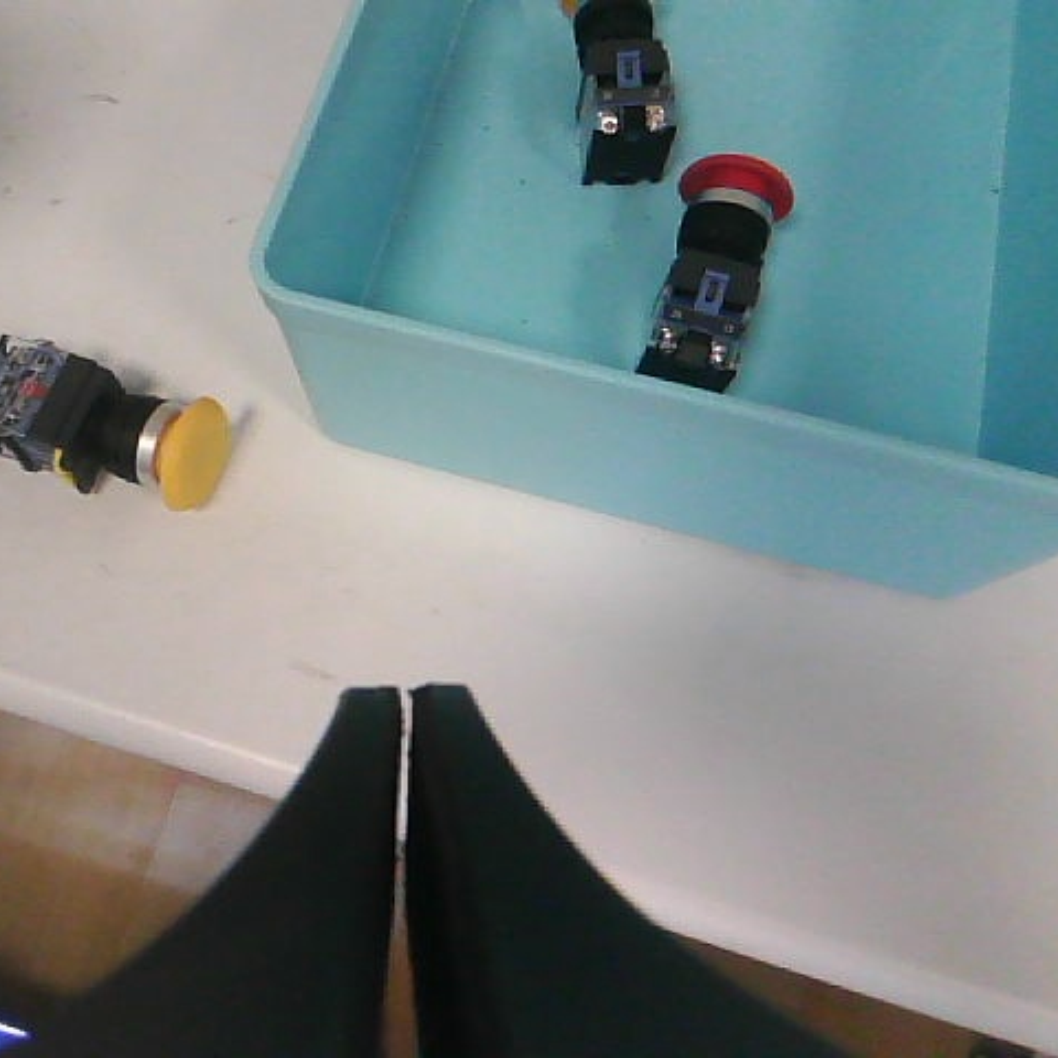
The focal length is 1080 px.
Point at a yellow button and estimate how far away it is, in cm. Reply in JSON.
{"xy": [195, 446], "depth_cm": 36.0}
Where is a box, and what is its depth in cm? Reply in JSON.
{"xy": [904, 461], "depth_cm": 27.4}
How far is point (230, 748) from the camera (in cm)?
34.9
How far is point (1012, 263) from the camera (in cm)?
39.6
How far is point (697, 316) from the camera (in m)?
0.377
